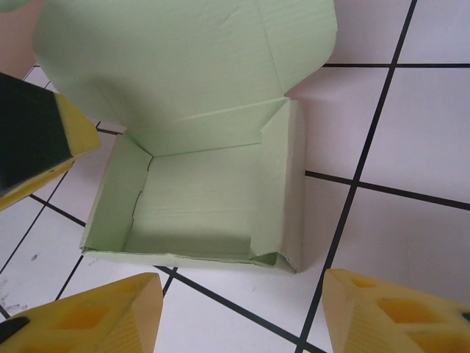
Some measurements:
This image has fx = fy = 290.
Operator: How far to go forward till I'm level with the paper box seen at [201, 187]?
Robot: Around 14 centimeters to go.
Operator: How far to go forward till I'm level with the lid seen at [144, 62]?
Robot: Around 13 centimeters to go.
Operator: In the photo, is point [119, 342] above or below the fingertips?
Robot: Point [119, 342] appears below the fingertips in the photo.
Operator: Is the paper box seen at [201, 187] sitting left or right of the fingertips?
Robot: Should be left.
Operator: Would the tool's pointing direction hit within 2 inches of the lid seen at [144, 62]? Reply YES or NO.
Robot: NO
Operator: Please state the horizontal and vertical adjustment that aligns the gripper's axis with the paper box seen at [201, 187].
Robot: Shift 3 centimeters left and 4 centimeters down.
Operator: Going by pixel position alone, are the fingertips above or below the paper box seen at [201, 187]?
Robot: The fingertips appear below the paper box seen at [201, 187] in the camera image.
